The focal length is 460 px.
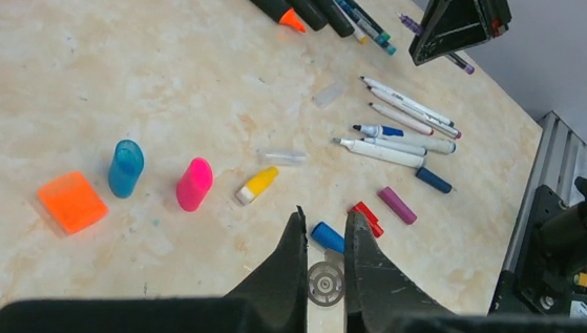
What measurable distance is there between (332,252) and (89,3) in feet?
0.92

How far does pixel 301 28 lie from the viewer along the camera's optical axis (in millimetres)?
487

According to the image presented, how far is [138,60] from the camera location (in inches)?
14.70

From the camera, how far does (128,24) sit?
0.39 metres

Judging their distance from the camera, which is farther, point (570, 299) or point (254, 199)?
point (570, 299)

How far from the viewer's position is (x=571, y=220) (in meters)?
0.45

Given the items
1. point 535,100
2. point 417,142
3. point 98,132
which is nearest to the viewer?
point 98,132

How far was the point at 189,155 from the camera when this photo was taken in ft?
1.14

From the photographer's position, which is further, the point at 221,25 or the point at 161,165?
the point at 221,25

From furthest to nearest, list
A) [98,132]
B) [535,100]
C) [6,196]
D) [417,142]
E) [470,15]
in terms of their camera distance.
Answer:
[535,100], [417,142], [470,15], [98,132], [6,196]

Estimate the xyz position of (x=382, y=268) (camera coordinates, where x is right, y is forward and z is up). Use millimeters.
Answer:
(19, 97, -22)

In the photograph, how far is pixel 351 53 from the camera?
1.726 ft

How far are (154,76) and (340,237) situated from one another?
197 millimetres

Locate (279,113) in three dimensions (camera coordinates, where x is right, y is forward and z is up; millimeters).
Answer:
(-12, 417, 48)

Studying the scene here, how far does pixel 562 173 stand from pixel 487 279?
289 mm

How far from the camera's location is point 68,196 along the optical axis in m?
0.28

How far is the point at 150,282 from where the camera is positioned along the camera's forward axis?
287 millimetres

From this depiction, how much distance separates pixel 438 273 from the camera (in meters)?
0.40

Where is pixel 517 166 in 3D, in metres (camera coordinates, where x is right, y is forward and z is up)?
(0.295, 0.575, 0.000)

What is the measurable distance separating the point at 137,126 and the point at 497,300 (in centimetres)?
35.6

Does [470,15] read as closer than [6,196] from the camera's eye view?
No

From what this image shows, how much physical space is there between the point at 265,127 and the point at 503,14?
0.826ft

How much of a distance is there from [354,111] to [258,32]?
0.13 metres
